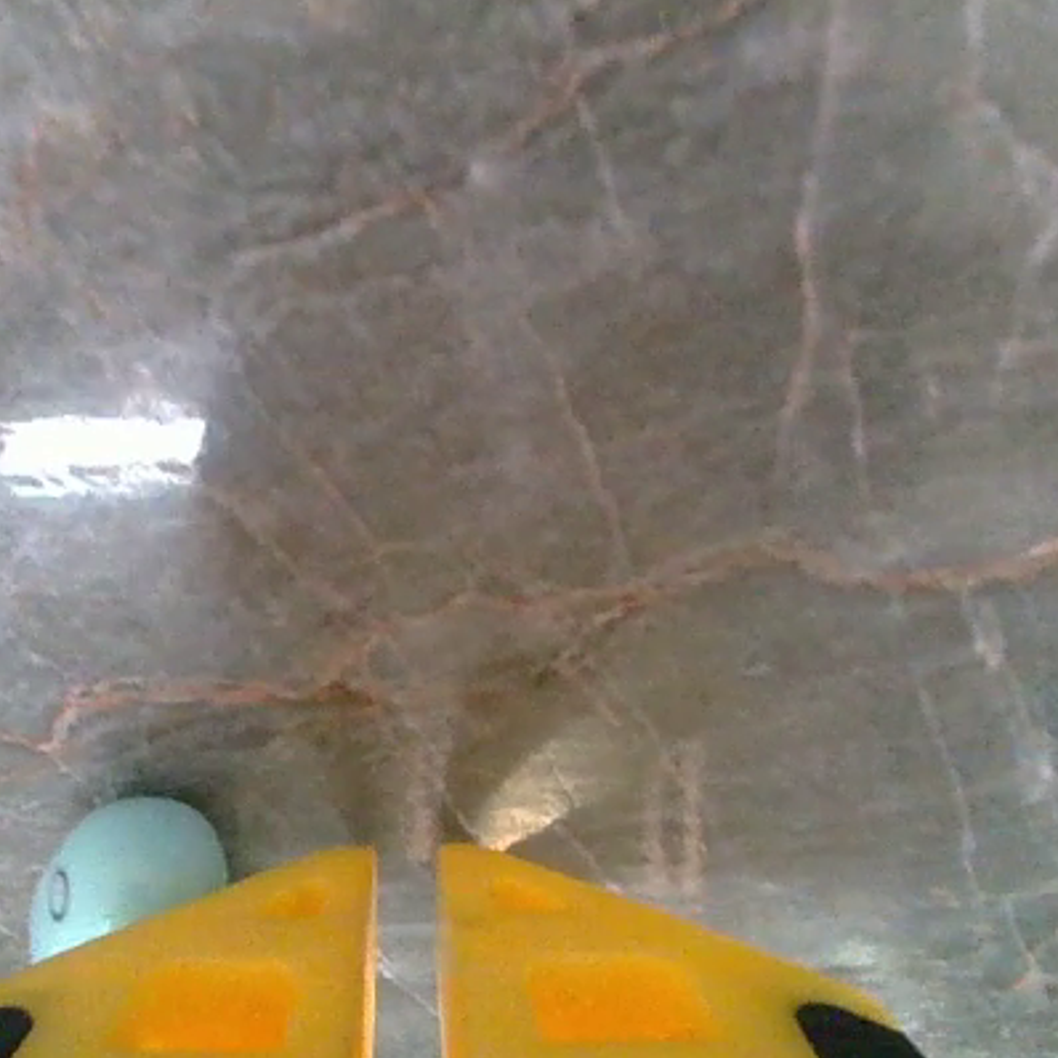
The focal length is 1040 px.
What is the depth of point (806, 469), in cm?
6.5
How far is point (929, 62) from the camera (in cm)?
5.1
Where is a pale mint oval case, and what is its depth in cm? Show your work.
Position in the image: (142, 857)
Endpoints: (32, 899), (210, 828)
Span in the image = sqrt((210 - 32)^2 + (899 - 828)^2) = 192 px
Actual span ≈ 1.6 cm
Distance from the camera = focal length * actual span / span in the image = 1040 * 1.6 / 192 = 8.7 cm
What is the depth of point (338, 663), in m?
0.080
